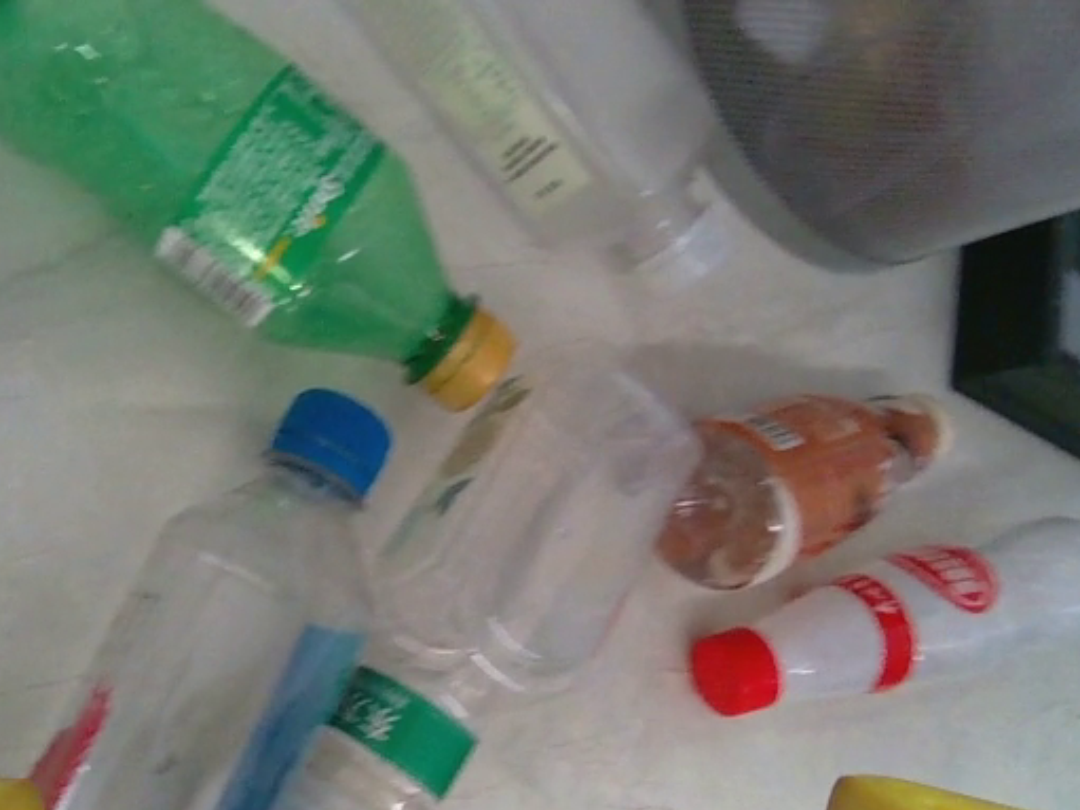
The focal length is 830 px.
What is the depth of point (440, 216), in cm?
28.2
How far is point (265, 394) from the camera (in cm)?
24.9
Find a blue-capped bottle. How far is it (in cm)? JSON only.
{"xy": [218, 718], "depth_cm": 18.6}
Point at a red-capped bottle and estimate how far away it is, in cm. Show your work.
Location: (873, 635)
Edges: (887, 559), (922, 677)
Span in the image = sqrt((922 - 887)^2 + (677 - 559)^2) = 123 px
True span ≈ 4.6 cm
Depth = focal length * true span / span in the image = 830 * 4.6 / 123 = 31.0 cm
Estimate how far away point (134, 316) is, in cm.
23.4
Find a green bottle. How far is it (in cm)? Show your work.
Location: (187, 138)
Edges: (157, 256), (297, 71)
Span in the image = sqrt((297 - 157)^2 + (256 - 71)^2) = 232 px
True span ≈ 5.7 cm
Depth = focal length * true span / span in the image = 830 * 5.7 / 232 = 20.4 cm
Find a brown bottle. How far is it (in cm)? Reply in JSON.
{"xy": [778, 479], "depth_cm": 25.2}
